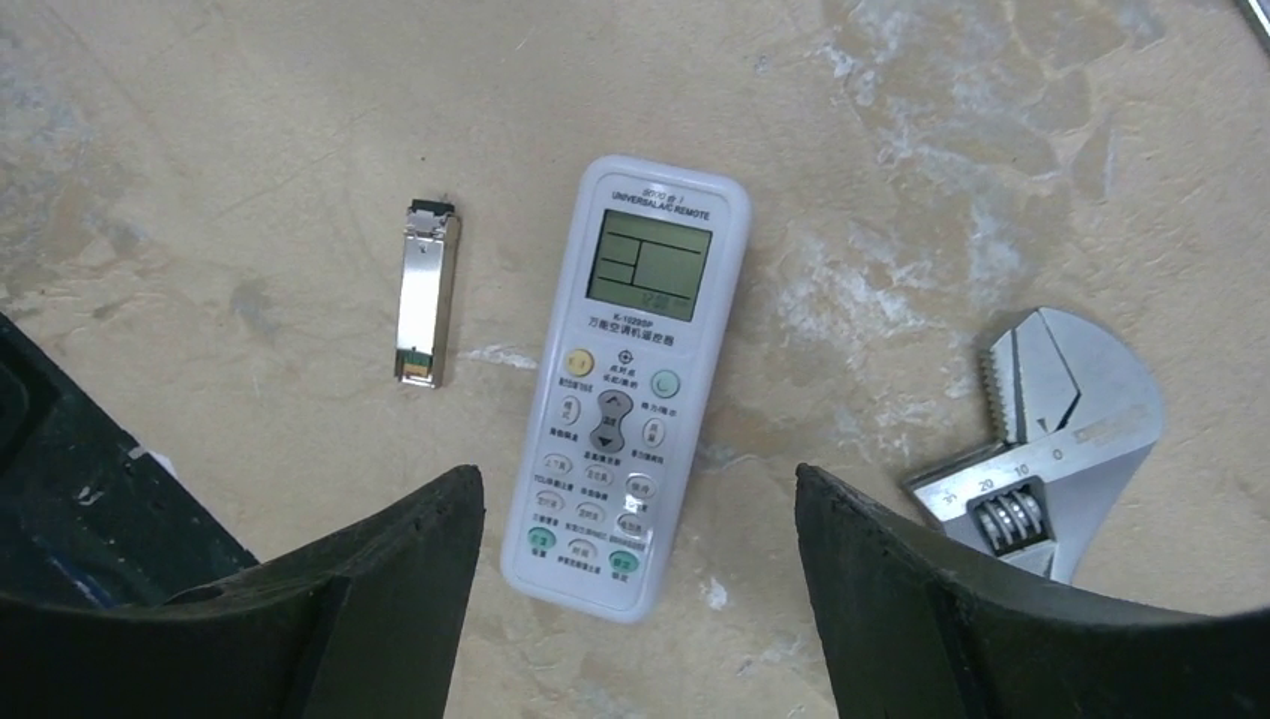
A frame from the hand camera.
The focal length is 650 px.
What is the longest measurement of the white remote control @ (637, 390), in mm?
Best guess, 129 mm.
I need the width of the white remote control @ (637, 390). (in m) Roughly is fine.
roughly 0.05 m
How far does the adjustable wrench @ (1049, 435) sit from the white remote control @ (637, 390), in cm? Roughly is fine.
Approximately 11 cm.
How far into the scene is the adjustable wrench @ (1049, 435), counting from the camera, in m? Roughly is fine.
0.17 m or so.
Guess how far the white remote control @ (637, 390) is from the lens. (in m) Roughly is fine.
Roughly 0.18 m.
